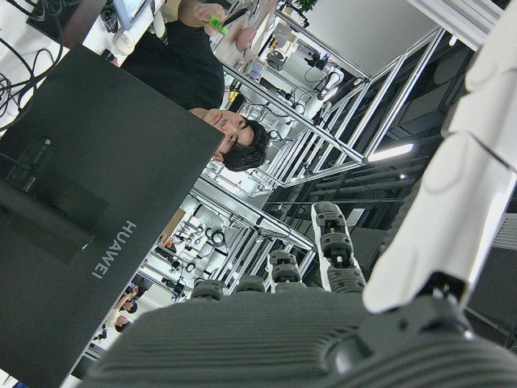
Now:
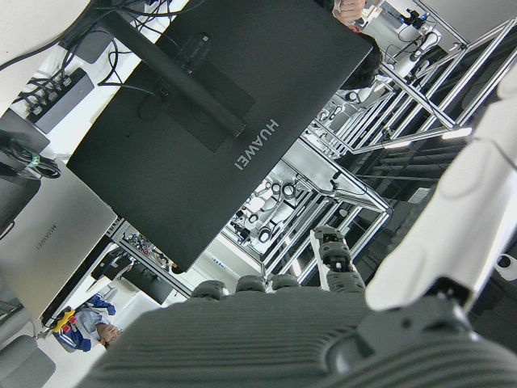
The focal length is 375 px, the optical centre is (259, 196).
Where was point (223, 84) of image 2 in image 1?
[71, 189]
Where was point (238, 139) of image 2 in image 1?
[90, 248]
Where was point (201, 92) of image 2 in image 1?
[36, 209]
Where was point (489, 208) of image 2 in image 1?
moved
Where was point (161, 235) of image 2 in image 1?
[18, 364]
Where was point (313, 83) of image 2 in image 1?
[168, 178]
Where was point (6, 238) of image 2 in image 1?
out of view
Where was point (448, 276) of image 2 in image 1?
on the gripper
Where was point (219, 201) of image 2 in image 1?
[79, 317]
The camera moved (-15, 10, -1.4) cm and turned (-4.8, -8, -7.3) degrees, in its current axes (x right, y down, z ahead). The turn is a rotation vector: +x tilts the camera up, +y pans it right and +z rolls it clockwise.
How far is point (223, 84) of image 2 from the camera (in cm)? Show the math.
Match in image 1: (71, 189)
Lens distortion: small
With the camera's turn undone = (71, 189) rotated by (4.8, 8, 7.3) degrees = (136, 139)
Parallax in x = 136 - 223 = -87 px
Pixels from centre = 136 - 259 = -123 px
Depth = (focal length · move right - pixels from centre · move ahead) / parallax = (375 · (-15) - (-123) · (-1.4)) / (-87) = (-5625 - 172.2) / (-87) = -5797.2 / (-87) = 66.6 cm
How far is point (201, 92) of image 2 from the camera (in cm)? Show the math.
Match in image 1: (36, 209)
Lens distortion: small
With the camera's turn undone = (36, 209) rotated by (4.8, 8, 7.3) degrees = (103, 154)
Parallax in x = 103 - 201 = -98 px
Pixels from centre = 103 - 259 = -156 px
Depth = (focal length · move right - pixels from centre · move ahead) / parallax = (375 · (-15) - (-156) · (-1.4)) / (-98) = (-5625 - 218.4) / (-98) = -5843.4 / (-98) = 59.6 cm
